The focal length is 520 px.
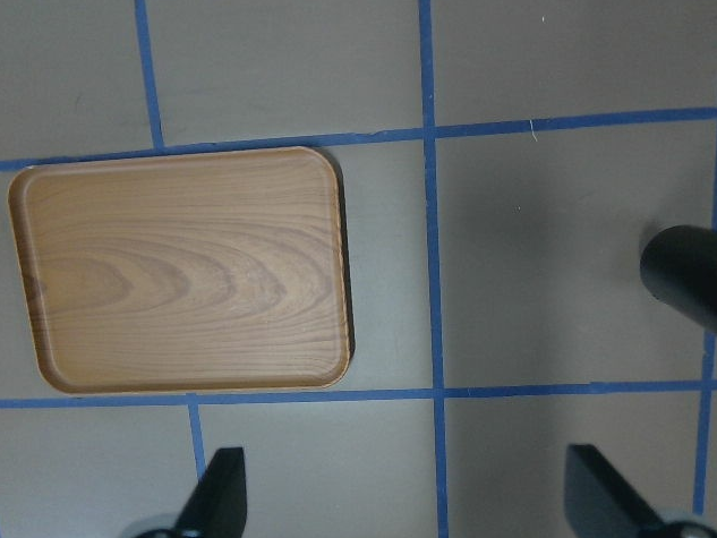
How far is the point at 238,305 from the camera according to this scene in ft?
1.63

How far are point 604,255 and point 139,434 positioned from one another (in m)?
0.48

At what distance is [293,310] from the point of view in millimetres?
493

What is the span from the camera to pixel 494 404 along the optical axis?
49.6cm

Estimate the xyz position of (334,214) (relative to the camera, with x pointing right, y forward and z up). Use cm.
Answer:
(-2.1, 47.1, 4.9)

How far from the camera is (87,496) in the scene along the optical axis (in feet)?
1.83

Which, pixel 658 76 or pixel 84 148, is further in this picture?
pixel 84 148

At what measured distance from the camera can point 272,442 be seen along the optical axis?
0.52m

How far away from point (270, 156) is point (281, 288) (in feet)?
0.40

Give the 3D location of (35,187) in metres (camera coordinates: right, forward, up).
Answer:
(-0.302, 0.491, 0.076)

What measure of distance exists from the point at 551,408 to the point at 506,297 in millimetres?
116

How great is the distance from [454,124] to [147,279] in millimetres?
318

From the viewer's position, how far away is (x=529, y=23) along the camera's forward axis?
428 mm

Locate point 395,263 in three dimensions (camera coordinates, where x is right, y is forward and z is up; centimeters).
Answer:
(3.4, 47.7, 0.5)

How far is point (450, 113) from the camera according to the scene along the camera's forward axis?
44.7 centimetres

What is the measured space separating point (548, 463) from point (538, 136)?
0.31 metres

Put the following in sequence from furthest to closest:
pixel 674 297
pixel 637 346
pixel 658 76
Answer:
pixel 637 346 > pixel 658 76 > pixel 674 297

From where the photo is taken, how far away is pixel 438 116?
0.45 meters

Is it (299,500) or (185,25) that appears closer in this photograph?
(185,25)

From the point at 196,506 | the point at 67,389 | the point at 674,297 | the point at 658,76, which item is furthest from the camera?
the point at 67,389

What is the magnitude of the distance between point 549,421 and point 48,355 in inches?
19.48

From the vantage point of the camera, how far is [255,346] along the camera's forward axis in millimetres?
504
